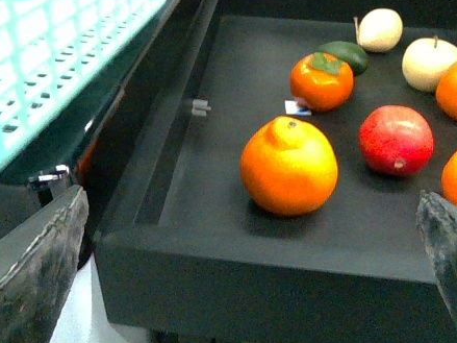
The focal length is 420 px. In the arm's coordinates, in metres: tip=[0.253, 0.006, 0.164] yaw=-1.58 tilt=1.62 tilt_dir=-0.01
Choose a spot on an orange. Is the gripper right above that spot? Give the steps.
Orange: pixel (288, 164)
Going straight down, the gripper lands: below the image
Offset right in the image ≈ 0.065 m
Offset up in the image ≈ 0.247 m
Image right, in the arm's axes = (cos(yaw), sin(yaw)) = (cos(-1.58), sin(-1.58)) = (-0.009, -1.000)
Image up, in the arm's axes = (-sin(yaw), cos(yaw)) = (1.000, -0.009)
Move = offset right × image right + offset up × image up = 0.065 × (-0.009, -1.000) + 0.247 × (1.000, -0.009) = (0.246, -0.067) m
New position = tip + move = (0.253, 0.006) + (0.246, -0.067) = (0.499, -0.061) m
Distance to move = √(0.246² + (-0.067)²) = 0.255 m
Lined up (within 0.02 m)? 0.255 ≥ 0.02, so no
